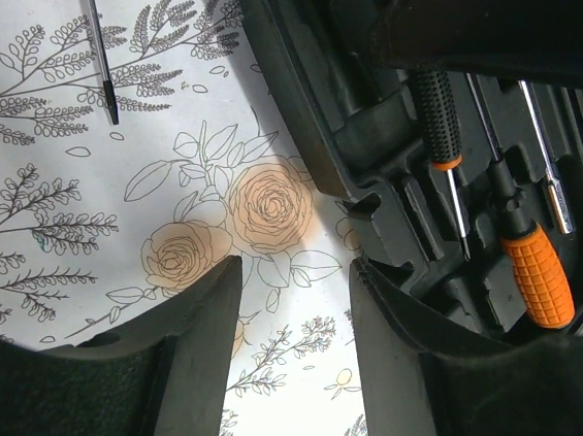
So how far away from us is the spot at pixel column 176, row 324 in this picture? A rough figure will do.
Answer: approximately 9 centimetres
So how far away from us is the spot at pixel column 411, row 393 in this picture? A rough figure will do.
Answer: approximately 7 centimetres
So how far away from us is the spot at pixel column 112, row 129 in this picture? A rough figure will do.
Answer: approximately 14 centimetres
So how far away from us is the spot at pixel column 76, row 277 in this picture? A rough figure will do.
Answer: approximately 14 centimetres
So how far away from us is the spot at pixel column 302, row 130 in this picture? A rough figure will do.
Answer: approximately 15 centimetres
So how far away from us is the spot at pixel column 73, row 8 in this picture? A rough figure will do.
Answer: approximately 13 centimetres
